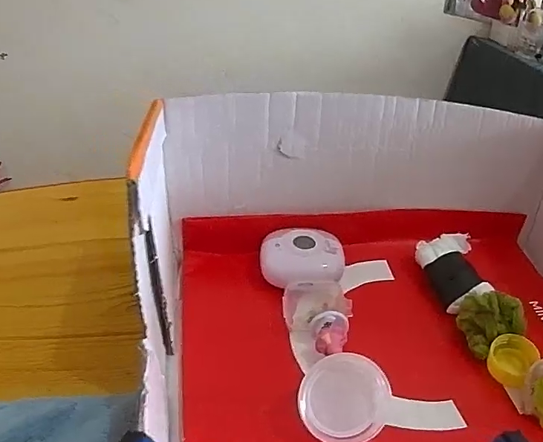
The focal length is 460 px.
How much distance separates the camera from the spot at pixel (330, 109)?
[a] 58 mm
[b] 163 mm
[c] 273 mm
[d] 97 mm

[c]

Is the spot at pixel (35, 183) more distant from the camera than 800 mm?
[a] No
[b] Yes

[b]

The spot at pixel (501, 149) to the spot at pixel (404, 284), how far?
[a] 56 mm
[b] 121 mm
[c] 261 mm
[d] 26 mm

[b]

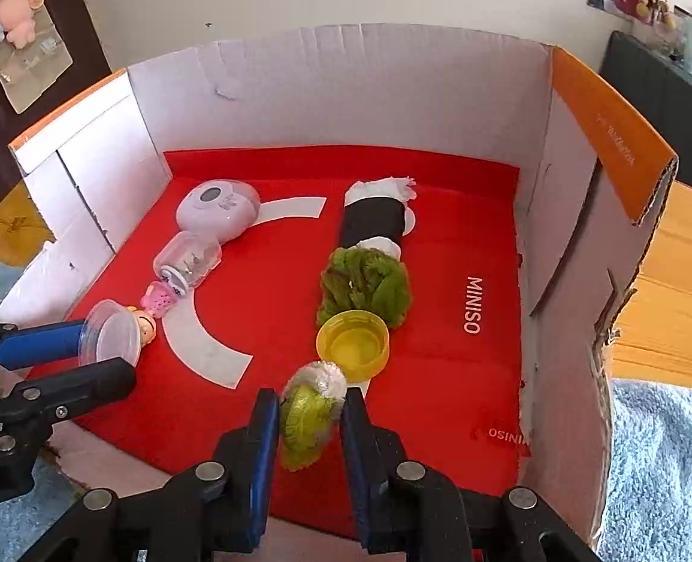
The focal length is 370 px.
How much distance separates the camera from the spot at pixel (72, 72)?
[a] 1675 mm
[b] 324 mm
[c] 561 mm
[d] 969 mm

[d]

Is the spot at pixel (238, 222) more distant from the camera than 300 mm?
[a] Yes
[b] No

[b]

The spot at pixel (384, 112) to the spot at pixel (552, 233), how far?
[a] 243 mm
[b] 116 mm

[b]

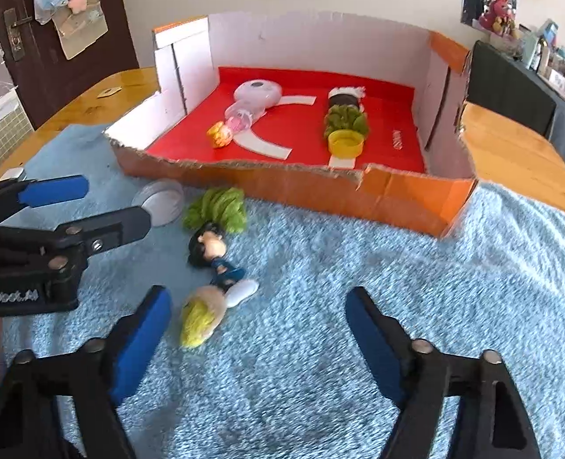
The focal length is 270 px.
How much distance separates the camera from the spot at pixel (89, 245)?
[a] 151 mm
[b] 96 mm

[b]

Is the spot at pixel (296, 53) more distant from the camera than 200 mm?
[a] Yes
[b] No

[a]

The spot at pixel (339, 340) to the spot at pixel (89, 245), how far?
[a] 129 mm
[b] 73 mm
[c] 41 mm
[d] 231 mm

[a]

